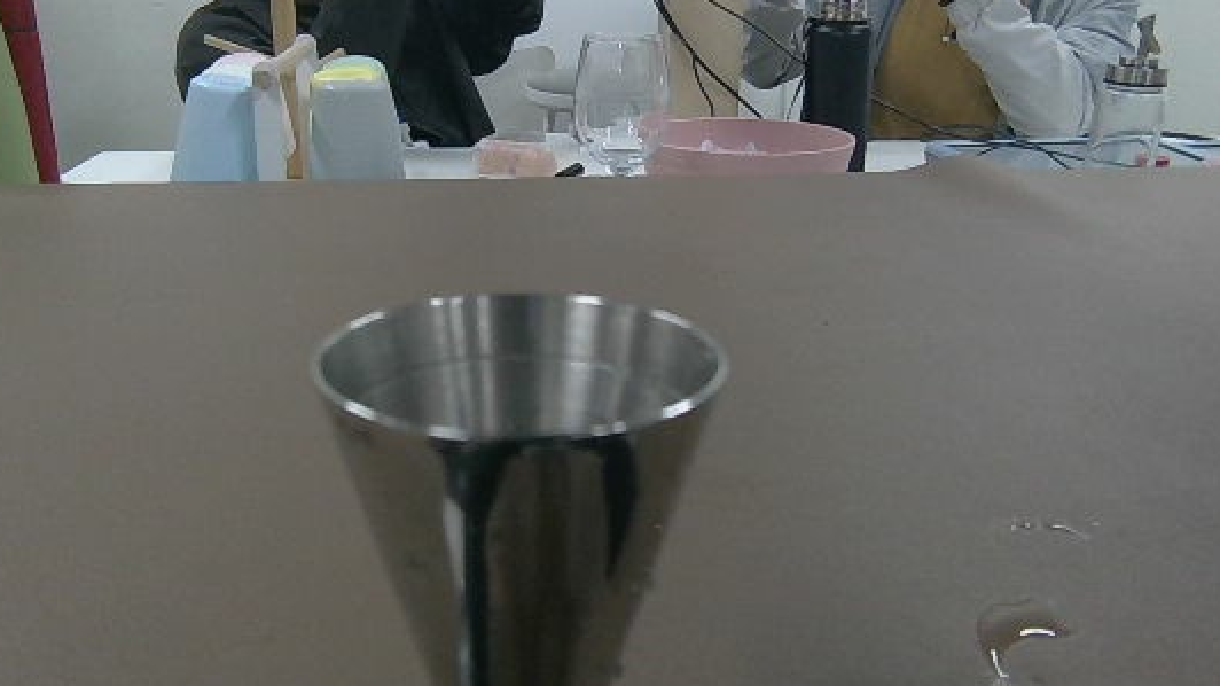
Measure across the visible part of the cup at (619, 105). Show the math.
Actual size ≈ 7.3 cm
Endpoints: (574, 105), (668, 105)
Apparent size = 668 − 574 = 94 px
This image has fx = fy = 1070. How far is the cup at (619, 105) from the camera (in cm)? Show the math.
Depth = focal length × actual size ÷ apparent size = 1070 × 7.3 ÷ 94 = 83.1 cm
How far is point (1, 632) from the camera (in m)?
0.263
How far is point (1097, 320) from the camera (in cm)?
48.7
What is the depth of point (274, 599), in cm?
27.8
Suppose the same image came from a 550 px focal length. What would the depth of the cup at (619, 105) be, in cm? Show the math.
Depth = focal length × actual size ÷ apparent size = 550 × 7.3 ÷ 94 = 42.7 cm
